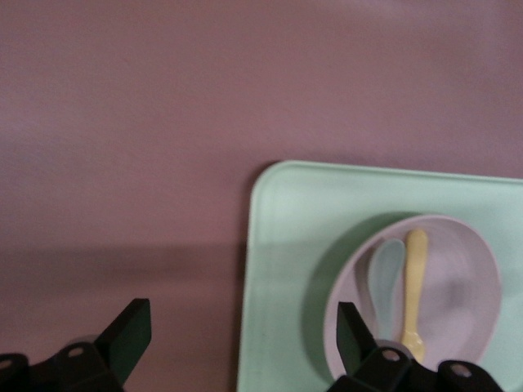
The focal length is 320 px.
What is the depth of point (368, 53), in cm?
27.6
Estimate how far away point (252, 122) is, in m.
0.26
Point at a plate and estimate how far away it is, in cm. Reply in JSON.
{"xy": [460, 302], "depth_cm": 32.9}
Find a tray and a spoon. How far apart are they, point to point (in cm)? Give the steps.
Tray: pixel (315, 211), depth: about 28.1 cm
Spoon: pixel (387, 260), depth: about 29.4 cm
Offset across the image: about 8.4 cm
Depth offset = 29.4 - 28.1 = 1.3 cm
Distance = sqrt(offset across the image^2 + depth offset^2) = sqrt(8.4^2 + 1.3^2) = 8.5 cm
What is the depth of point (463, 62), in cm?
30.6
